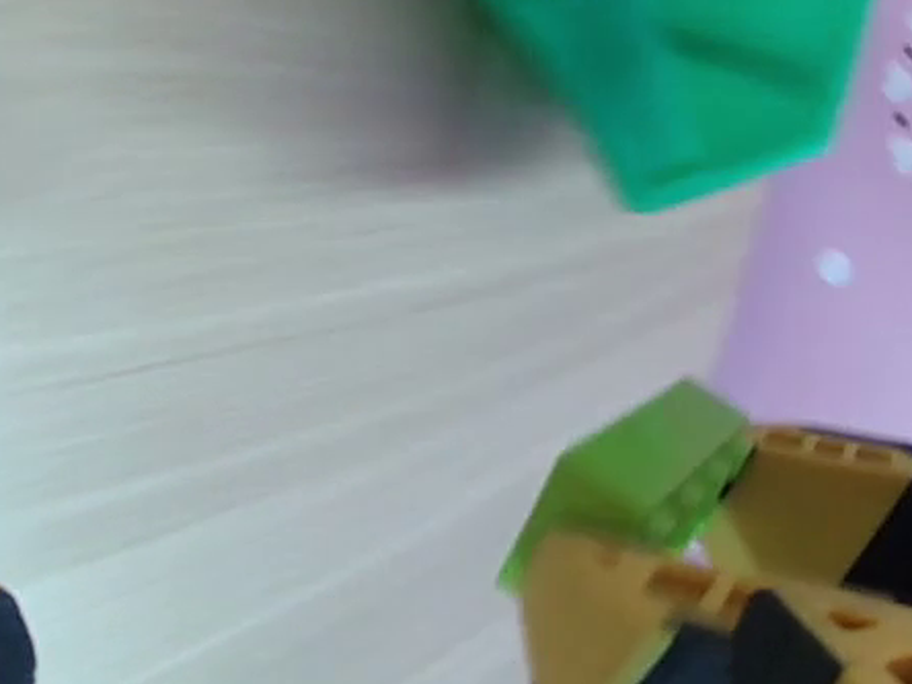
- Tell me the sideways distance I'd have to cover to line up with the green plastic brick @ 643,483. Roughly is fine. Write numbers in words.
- Forty-four millimetres right.
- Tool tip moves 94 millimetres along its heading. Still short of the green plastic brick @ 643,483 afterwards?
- No.
